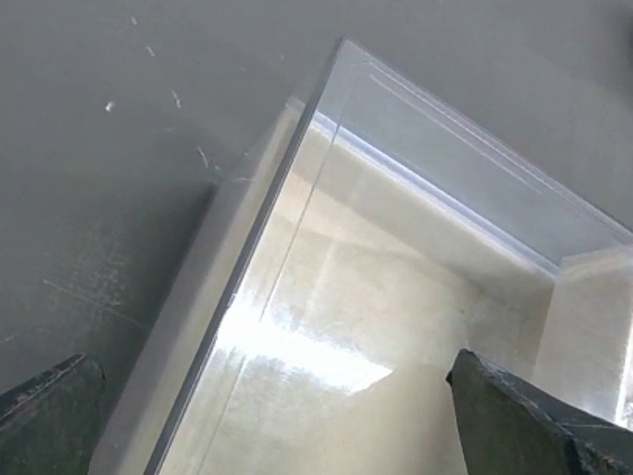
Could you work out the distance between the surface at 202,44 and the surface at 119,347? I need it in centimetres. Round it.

It's about 14 centimetres.

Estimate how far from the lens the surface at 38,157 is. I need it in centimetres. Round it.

Close to 22 centimetres.

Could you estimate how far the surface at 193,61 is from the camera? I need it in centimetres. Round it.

Maybe 27 centimetres.

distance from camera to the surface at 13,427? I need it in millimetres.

94 millimetres from the camera.

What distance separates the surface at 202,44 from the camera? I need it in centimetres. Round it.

Roughly 28 centimetres.

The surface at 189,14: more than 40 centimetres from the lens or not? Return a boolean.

false

